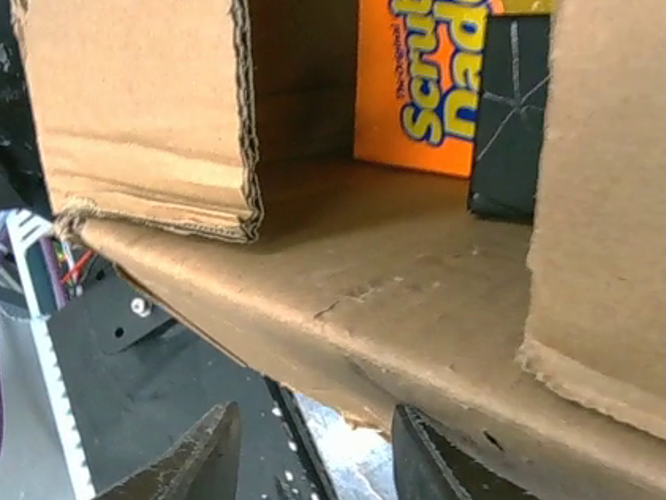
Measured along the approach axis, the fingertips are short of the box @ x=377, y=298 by 0.6 in.
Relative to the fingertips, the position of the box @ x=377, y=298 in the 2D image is higher.
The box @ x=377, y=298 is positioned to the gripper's right.
